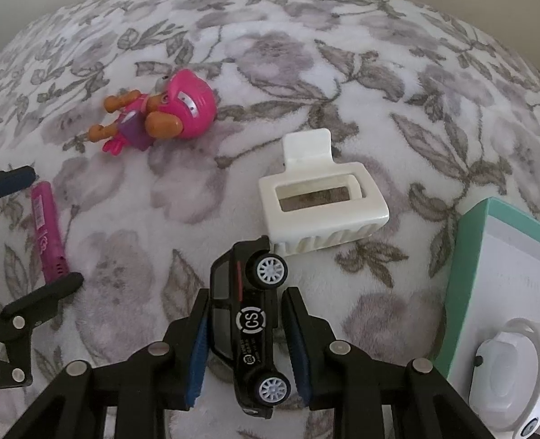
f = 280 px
The black toy car at x=248, y=326 and the teal box at x=467, y=267 are 0.099 metres apart.
Between point x=129, y=369 and the black toy car at x=248, y=326, the one lying at greater depth is the black toy car at x=248, y=326.
Measured point to point, point x=270, y=97 and point x=129, y=369 are 0.164 metres apart.
